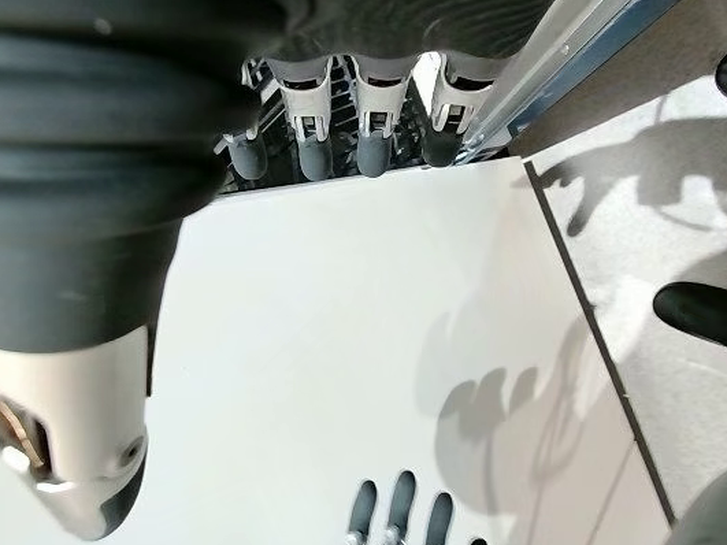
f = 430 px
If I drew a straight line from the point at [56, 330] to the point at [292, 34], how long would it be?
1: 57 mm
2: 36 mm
1
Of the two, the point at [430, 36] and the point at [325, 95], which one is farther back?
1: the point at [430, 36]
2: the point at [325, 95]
2
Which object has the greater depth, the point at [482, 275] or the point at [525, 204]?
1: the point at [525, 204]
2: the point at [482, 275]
1
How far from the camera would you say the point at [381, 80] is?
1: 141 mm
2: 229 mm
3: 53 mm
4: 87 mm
1
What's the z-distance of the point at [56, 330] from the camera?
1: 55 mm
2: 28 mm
1
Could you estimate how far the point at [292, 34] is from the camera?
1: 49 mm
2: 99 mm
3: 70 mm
3
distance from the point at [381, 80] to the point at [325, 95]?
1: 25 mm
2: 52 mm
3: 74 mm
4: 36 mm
1
